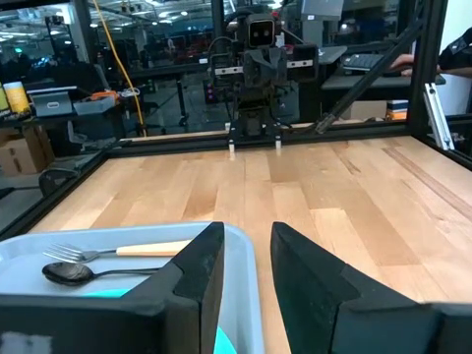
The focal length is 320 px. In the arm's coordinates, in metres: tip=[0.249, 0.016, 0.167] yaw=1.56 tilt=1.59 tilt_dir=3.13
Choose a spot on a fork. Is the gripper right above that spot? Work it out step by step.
Fork: at (131, 252)
Spot straight below the gripper: below the image
Gap right in the image ≈ -0.138 m
Gap up in the image ≈ 0.267 m
Image right, in the arm's axes = (cos(yaw), sin(yaw)) = (cos(1.56), sin(1.56)) = (0.011, 1.000)
Image up, in the arm's axes = (-sin(yaw), cos(yaw)) = (-1.000, 0.011)
Move = gap right * image right + gap up * image up = -0.138 * (0.011, 1.000) + 0.267 * (-1.000, 0.011) = (-0.269, -0.135) m
New position = tip + move = (0.249, 0.016) + (-0.269, -0.135) = (-0.020, -0.119) m
Distance to move = sqrt((-0.269)^2 + (-0.135)^2) = 0.301 m
Lined up (within 0.02 m)? 0.301 >= 0.02, so no
